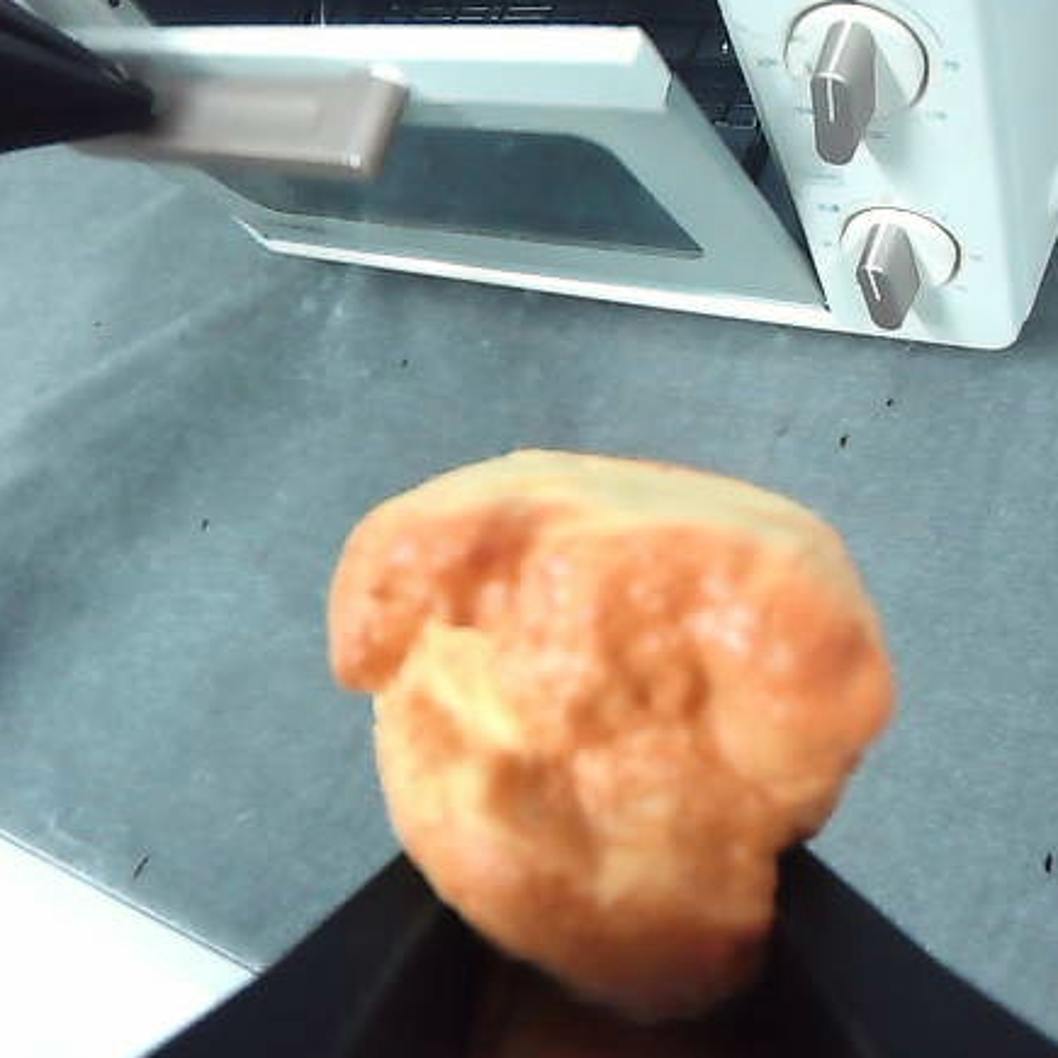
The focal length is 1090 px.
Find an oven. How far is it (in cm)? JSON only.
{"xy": [1015, 137], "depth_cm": 29.4}
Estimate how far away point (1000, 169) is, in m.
0.295
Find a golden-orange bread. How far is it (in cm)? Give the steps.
Location: (616, 696)
Edge pixels: (342, 561), (820, 822)
Span in the image = sqrt((820 - 342)^2 + (822 - 561)^2) = 545 px
Physical span: about 4.6 cm
Distance from the camera = focal length * physical span / span in the image = 1090 * 4.6 / 545 = 9.2 cm
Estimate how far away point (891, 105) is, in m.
0.281
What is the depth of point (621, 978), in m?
0.085
